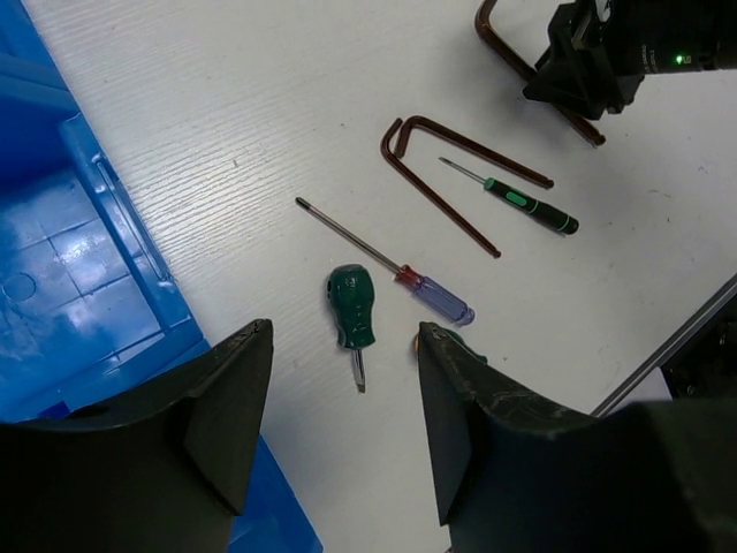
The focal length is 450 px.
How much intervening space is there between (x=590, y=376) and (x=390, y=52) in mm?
349

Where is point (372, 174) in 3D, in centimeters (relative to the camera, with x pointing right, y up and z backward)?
(1.0, 8.5, -36.3)

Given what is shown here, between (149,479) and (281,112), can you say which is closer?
(149,479)

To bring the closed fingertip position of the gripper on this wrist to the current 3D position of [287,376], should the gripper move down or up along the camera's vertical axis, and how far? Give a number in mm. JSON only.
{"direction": "down", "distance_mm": 53}

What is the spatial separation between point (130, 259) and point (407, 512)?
0.917ft

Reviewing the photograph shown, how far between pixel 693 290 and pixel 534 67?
0.301 metres

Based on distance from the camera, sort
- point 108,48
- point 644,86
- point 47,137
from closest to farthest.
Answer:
point 47,137 → point 108,48 → point 644,86

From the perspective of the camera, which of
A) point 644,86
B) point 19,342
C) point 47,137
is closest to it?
point 47,137

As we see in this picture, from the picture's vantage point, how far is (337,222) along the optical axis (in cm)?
35.1

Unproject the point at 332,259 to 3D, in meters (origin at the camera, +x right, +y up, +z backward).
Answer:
(-0.021, 0.016, -0.348)

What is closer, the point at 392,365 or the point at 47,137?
the point at 47,137

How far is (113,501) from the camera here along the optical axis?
59 mm

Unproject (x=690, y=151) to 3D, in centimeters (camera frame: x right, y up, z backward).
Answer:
(37.1, 14.5, -50.2)

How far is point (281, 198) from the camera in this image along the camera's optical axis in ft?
1.104

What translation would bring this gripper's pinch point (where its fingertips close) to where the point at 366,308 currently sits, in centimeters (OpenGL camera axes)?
(1.0, -0.3, -17.9)

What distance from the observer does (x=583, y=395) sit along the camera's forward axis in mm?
430

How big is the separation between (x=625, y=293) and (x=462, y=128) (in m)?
0.240

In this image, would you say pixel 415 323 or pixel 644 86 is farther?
pixel 644 86

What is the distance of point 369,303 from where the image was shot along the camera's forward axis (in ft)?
1.078

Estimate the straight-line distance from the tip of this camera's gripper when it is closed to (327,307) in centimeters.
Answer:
19.6

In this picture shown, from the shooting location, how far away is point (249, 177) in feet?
1.079

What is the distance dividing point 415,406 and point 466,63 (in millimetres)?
301

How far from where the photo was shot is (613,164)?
1.503 ft

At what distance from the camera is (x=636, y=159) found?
47.1 centimetres

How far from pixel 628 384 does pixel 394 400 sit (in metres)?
0.259

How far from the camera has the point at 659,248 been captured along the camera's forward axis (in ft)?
1.564

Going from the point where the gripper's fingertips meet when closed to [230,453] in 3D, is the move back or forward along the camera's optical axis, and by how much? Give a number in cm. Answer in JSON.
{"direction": "back", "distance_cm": 4.6}
